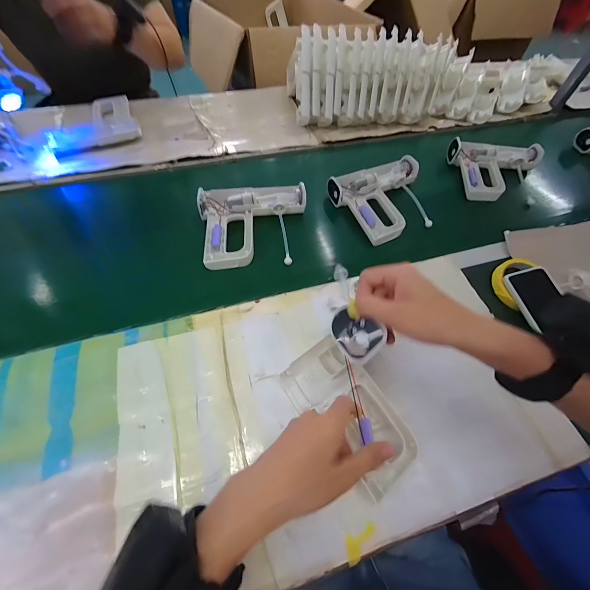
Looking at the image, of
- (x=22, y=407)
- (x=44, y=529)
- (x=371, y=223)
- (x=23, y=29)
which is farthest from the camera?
(x=23, y=29)

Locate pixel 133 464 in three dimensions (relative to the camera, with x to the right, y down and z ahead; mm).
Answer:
(-193, 203, 333)

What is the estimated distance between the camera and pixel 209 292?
1.18m

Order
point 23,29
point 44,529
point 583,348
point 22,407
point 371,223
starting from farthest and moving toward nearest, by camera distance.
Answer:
point 23,29
point 371,223
point 22,407
point 44,529
point 583,348

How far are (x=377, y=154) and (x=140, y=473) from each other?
89.4 cm

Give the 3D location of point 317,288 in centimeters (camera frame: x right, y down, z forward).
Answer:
(3.9, -1.2, 48.4)

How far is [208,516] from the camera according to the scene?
0.21 m

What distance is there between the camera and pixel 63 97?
2.789 ft

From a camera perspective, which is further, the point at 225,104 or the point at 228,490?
the point at 225,104

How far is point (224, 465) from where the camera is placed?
342 mm

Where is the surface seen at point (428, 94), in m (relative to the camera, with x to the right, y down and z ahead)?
(0.376, -0.563, 0.783)

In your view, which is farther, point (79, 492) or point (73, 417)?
point (73, 417)

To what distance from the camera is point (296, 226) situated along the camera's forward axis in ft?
2.07

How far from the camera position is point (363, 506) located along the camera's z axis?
32.6 centimetres

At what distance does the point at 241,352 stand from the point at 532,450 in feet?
1.36

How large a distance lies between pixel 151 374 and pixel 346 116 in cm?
79.9

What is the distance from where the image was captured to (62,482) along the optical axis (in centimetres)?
32.3

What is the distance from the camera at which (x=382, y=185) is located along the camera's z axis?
0.64 metres

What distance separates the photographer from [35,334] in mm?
1114

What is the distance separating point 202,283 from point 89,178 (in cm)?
57.5

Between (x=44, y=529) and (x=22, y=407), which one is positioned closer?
(x=44, y=529)

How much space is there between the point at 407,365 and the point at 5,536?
512 millimetres

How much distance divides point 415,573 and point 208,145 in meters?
0.93
